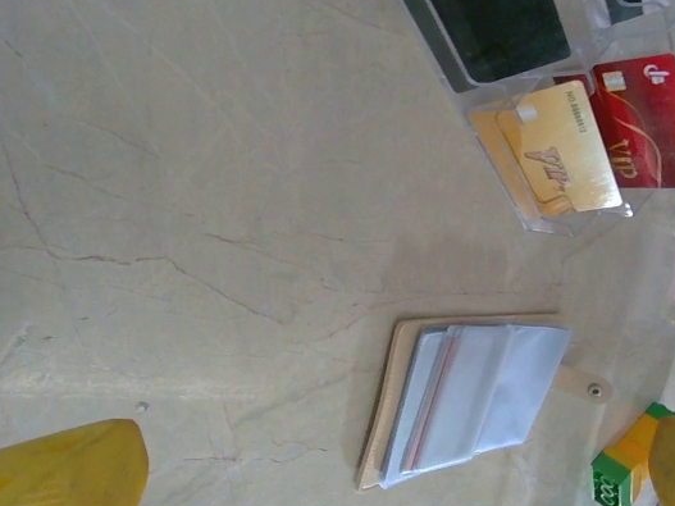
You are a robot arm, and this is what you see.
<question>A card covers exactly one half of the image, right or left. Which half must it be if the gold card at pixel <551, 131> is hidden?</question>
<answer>right</answer>
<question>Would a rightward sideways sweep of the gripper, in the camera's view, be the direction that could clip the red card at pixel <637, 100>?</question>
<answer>yes</answer>
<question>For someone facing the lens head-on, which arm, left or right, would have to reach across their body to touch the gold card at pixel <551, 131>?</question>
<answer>right</answer>
